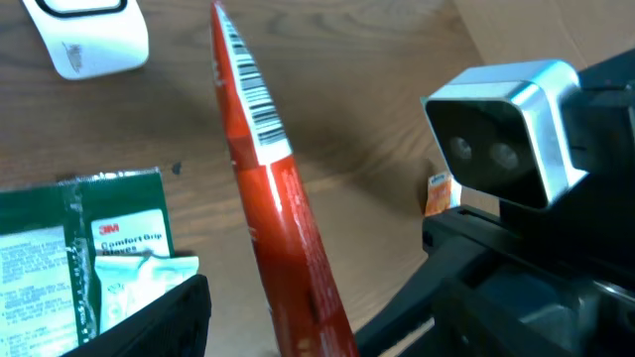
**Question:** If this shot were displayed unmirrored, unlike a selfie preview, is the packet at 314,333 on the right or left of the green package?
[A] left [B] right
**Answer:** B

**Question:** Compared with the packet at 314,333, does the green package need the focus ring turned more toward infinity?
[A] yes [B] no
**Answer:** A

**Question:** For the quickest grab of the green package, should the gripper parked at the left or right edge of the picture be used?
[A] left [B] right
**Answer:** A

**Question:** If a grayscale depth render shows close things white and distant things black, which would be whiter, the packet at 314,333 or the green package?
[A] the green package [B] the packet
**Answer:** B

